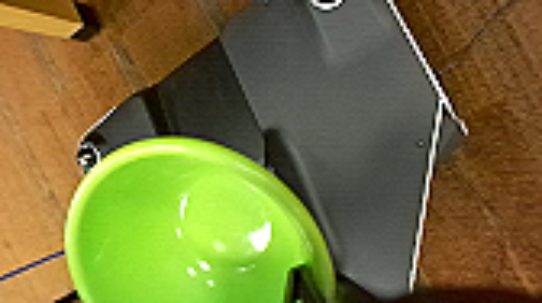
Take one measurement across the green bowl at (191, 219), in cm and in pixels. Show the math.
Actual span ≈ 10.7 cm
Endpoints: (69, 219), (314, 219)
Apparent span = 314 − 69 = 245 px
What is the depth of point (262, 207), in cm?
14.1
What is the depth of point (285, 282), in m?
0.132
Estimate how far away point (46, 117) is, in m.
1.029
